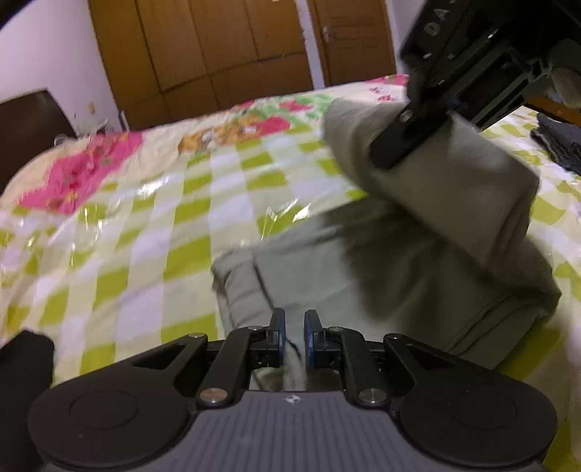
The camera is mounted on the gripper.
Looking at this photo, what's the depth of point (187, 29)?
1533 mm
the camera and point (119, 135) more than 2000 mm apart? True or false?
false
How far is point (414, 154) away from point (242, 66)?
2312 mm
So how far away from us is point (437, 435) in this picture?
41 mm
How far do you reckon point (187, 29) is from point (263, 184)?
2235 mm
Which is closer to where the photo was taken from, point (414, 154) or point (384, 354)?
point (384, 354)
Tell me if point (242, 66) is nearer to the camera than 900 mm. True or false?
false
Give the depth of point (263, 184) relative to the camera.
368 mm
